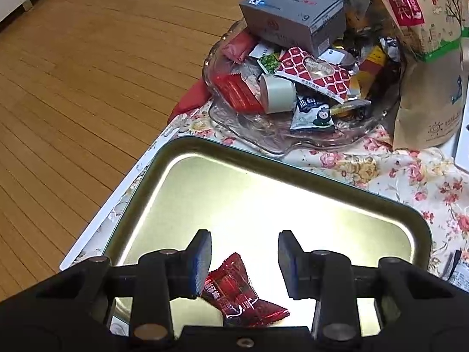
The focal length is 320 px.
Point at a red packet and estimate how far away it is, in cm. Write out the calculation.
Pixel: (328, 79)
Endpoints: (279, 58), (348, 87)
Size in pixels = √((348 − 279)² + (87 − 58)²) = 75 px
True size ≈ 8.6 cm
Distance from the camera = focal length × true size / size in pixels = 320 × 8.6 / 75 = 36.7 cm
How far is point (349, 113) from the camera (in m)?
0.36
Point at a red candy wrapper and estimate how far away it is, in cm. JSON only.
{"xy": [227, 288], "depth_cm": 25.8}
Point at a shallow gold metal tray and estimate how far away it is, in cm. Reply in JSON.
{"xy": [199, 183], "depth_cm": 33.6}
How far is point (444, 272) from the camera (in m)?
0.28
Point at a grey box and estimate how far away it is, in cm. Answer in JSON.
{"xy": [287, 15], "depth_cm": 34.4}
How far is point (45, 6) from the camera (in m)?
1.17
